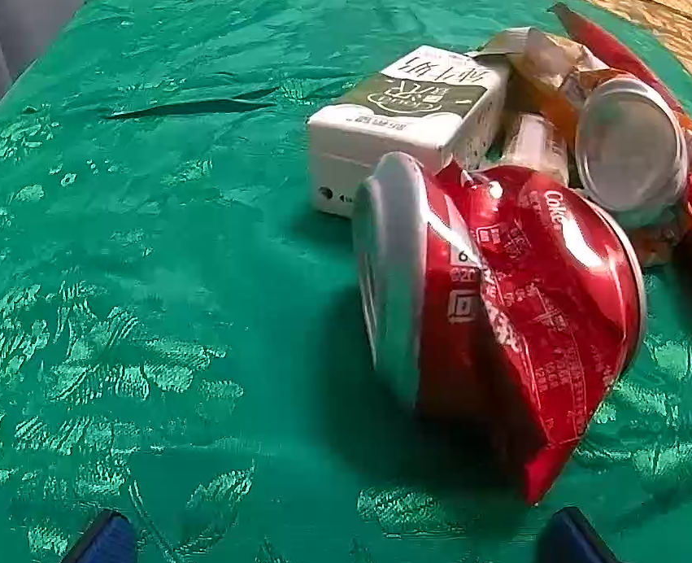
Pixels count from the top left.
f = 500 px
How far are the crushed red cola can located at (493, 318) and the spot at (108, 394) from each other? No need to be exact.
11 cm
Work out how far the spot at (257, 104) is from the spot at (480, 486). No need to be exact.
23 cm
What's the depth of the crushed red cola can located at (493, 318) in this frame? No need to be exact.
9 cm
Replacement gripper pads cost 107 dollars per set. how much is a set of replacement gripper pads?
A set costs 107 dollars.
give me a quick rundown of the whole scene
A crushed red Coke can is in front, with a white and green carton just behind it. More rubbish is piled up at the upper right, including a metal can end and some orange wrapping. The left side of the sheet is mostly clear.
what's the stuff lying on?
It's lying on a shiny, wrinkled green sheet.
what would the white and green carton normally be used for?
holding a drink such as milk
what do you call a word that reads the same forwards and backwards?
a palindrome
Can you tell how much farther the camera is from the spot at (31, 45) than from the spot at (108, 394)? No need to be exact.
111 cm
